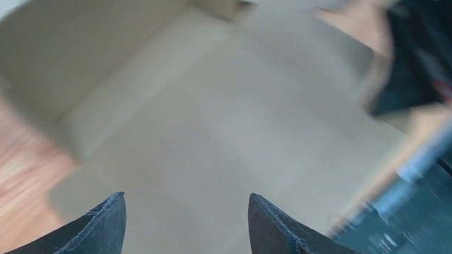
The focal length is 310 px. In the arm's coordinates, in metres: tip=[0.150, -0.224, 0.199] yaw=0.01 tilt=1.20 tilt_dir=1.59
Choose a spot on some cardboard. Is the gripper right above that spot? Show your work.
Cardboard: at (198, 104)
Going straight down, the gripper lands at: (185, 233)
Gap right in the picture ≈ 0.012 m
Gap up in the picture ≈ 0.149 m
Picture right, in the arm's axes = (cos(yaw), sin(yaw)) = (cos(0.01), sin(0.01)) = (1.000, 0.010)
Picture up, in the arm's axes = (-sin(yaw), cos(yaw)) = (-0.010, 1.000)
Move = gap right × picture right + gap up × picture up = 0.012 × (1.000, 0.010) + 0.149 × (-0.010, 1.000) = (0.011, 0.149) m
Target = tip + move = (0.150, -0.224) + (0.011, 0.149) = (0.161, -0.075) m
Length of the move = √(0.011² + 0.149²) = 0.149 m
Lined up (within 0.02 m)? 0.149 ≥ 0.02, so no
